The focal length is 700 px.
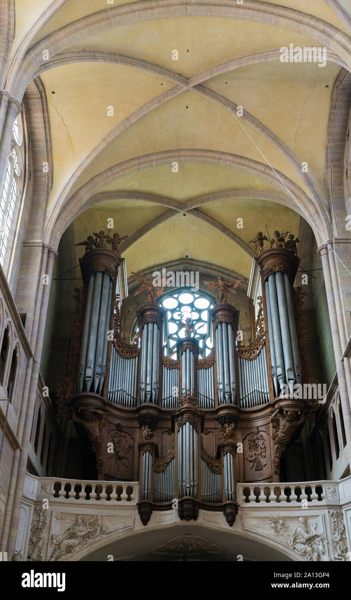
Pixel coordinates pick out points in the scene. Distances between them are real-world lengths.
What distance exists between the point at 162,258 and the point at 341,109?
808 centimetres

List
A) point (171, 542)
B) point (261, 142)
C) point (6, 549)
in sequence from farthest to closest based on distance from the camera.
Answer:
point (261, 142)
point (171, 542)
point (6, 549)

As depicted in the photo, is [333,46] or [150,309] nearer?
[333,46]

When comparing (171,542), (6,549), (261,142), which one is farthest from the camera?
(261,142)

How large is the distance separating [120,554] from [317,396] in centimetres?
574

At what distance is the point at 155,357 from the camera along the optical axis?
1784 centimetres

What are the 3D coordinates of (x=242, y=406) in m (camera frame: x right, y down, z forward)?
(1.65, 2.62, 17.20)

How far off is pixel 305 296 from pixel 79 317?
6.88m

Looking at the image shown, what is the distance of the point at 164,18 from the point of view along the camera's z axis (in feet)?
50.9

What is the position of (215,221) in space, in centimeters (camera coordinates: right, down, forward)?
(123, -241, 2147)

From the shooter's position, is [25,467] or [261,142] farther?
[261,142]

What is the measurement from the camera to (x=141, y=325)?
18.8 metres

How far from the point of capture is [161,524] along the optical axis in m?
14.3

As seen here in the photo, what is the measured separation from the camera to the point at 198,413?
50.8ft

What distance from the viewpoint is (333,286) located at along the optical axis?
16078 millimetres

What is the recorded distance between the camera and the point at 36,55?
45.9 feet

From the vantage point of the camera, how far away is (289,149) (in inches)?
702

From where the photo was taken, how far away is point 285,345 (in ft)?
56.7

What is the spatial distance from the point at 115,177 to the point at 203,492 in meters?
8.48

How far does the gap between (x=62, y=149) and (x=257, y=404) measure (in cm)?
793

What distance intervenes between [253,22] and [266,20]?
70cm

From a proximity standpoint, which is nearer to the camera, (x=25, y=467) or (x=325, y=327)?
(x=25, y=467)

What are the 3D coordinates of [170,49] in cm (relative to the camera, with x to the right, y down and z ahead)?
(-11, -587, 1638)
